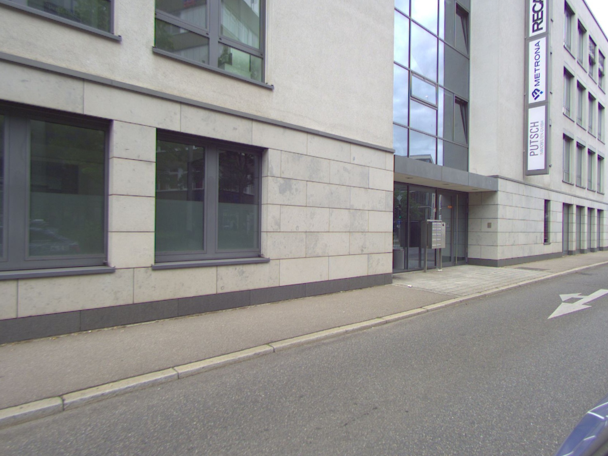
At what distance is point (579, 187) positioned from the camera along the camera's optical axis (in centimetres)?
2183

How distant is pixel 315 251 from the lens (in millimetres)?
7832

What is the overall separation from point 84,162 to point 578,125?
25001 millimetres

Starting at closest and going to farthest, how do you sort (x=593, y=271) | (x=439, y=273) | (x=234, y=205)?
(x=234, y=205) < (x=439, y=273) < (x=593, y=271)

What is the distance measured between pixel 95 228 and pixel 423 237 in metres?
9.86

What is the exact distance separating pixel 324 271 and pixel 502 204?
9.61m

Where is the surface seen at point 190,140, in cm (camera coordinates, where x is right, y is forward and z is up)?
(-186, 615, 138)

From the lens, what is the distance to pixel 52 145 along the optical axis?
25.5ft

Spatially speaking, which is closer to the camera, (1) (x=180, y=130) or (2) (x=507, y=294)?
(1) (x=180, y=130)

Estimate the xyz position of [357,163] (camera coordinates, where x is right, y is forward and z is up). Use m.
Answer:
(1.23, 8.74, 1.41)

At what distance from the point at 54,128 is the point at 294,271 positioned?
16.3ft

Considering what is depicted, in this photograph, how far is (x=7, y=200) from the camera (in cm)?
456

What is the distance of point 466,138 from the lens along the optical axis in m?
15.8

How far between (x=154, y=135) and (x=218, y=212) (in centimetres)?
161

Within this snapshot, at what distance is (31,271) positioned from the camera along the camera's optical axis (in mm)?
4555

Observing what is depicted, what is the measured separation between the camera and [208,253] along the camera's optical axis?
21.0 feet

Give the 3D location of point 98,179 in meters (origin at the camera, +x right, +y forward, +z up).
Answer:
(-2.88, 5.26, 0.65)

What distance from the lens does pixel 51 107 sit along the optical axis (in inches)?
189

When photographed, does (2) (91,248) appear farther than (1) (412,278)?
No

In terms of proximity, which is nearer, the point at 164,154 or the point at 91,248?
the point at 91,248

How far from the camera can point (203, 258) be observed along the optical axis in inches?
247

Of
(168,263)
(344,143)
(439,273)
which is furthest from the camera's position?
(439,273)

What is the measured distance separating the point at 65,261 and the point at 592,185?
28645 millimetres
